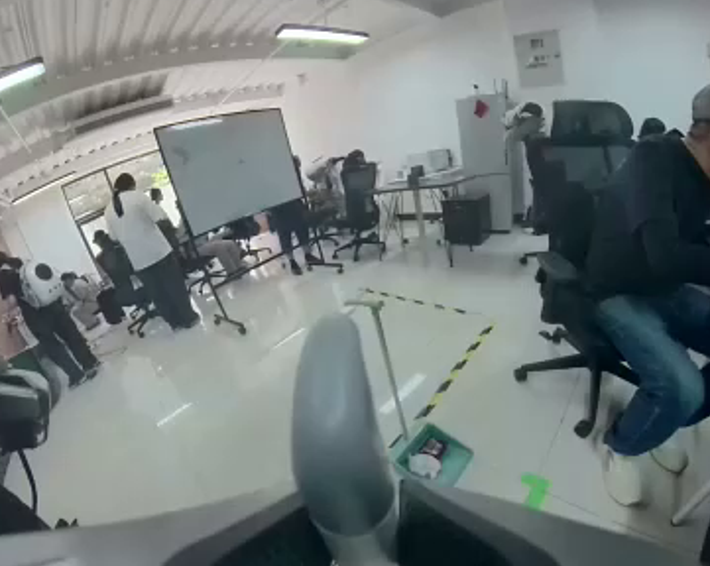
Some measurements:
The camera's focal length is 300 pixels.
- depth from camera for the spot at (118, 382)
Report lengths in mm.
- That's 2159 mm.
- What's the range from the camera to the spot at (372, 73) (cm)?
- I'd say 408 cm.
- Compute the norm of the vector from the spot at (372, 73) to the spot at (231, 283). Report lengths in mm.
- They're about 3621 mm apart.
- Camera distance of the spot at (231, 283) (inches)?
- 153 in.
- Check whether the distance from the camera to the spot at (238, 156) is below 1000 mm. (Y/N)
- N
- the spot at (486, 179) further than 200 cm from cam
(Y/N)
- Y
